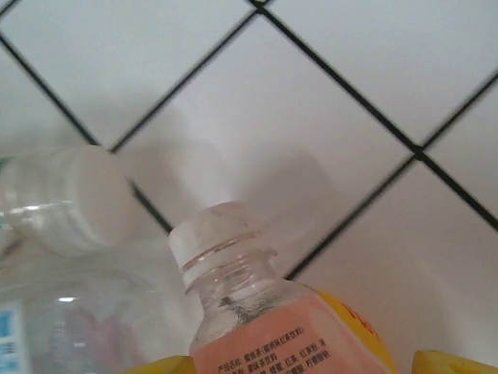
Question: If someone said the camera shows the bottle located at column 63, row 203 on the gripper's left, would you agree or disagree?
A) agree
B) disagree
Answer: A) agree

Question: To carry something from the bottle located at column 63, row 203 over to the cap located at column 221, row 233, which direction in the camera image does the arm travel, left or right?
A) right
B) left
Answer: A) right

